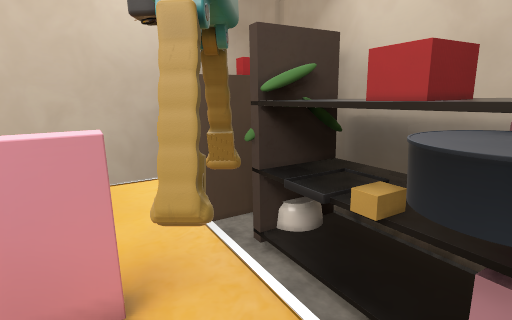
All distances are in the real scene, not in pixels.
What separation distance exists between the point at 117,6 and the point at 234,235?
198.6 cm

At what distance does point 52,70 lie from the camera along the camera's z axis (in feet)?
7.190

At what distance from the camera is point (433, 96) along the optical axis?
39.66 inches

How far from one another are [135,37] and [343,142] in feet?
6.261

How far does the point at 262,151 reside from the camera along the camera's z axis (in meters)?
1.978

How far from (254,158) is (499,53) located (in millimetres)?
1443

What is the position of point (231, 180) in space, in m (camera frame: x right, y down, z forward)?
(-0.205, 0.172, 2.501)

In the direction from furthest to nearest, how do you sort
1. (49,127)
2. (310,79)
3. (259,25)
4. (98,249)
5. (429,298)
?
(49,127)
(310,79)
(259,25)
(429,298)
(98,249)

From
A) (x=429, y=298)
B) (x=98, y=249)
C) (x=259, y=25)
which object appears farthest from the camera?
(x=259, y=25)

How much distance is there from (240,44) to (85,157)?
2.816 m

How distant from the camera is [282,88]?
197.2cm

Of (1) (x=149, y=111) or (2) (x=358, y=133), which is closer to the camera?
(2) (x=358, y=133)

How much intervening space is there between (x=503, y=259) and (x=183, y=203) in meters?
1.068

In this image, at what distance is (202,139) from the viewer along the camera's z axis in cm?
231.2

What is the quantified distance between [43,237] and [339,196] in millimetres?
1294

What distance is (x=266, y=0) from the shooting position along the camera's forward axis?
2946mm

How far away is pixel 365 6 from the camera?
2.150 meters

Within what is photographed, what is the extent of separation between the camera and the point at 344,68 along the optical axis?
7.828ft

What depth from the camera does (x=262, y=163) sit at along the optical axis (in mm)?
1994

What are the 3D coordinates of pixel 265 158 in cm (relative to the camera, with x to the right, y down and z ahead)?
(6.4, -1.0, 199.9)

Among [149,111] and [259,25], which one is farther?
[149,111]

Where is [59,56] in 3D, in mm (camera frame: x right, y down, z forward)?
(-1446, -762, 2198)
